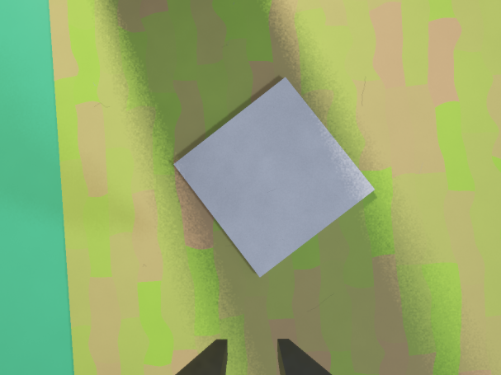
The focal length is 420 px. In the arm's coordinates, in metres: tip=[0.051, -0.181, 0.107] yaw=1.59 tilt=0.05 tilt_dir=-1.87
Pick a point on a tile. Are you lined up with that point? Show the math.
Tile: at (273, 176)
Going straight down, the gripper lands at: (259, 289)
Error right in the image ≈ 0.009 m
Error up in the image ≈ 0.062 m
Image right, in the arm's axes = (cos(yaw), sin(yaw)) = (cos(1.59), sin(1.59)) = (-0.019, 1.000)
Image up, in the arm's axes = (-sin(yaw), cos(yaw)) = (-1.000, -0.019)
Move = error right × image right + error up × image up = 0.009 × (-0.019, 1.000) + 0.062 × (-1.000, -0.019) = (-0.062, 0.008) m
New position = tip + move = (0.051, -0.181) + (-0.062, 0.008) = (-0.011, -0.173) m
Distance to move = √((-0.062)² + 0.008²) = 0.063 m
Lined up (within 0.02 m)? 0.063 ≥ 0.02, so no
